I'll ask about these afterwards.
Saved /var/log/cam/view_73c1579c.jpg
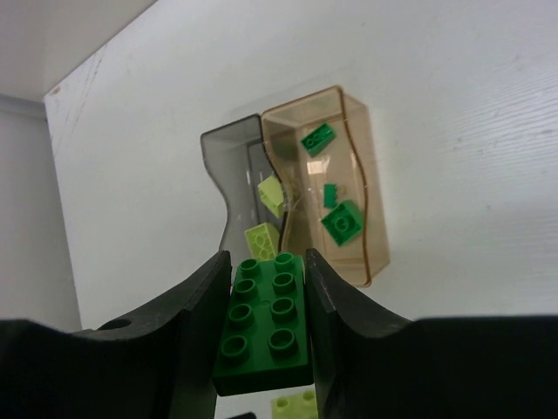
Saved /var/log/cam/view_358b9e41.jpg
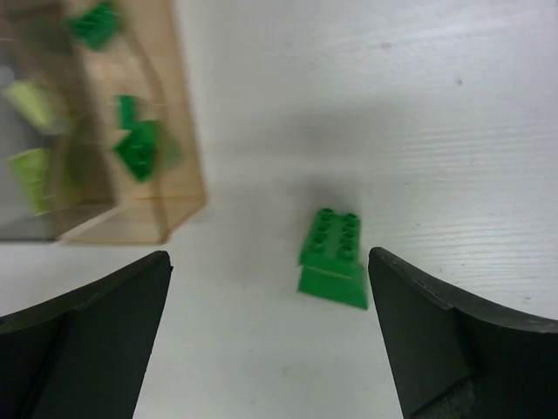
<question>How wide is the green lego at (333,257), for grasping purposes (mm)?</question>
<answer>32 mm</answer>
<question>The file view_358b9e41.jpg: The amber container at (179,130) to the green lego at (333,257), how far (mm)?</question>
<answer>Just about 145 mm.</answer>
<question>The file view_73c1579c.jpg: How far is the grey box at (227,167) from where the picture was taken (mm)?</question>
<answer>Somewhere near 384 mm.</answer>
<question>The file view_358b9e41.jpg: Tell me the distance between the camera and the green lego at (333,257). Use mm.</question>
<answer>It's about 183 mm away.</answer>
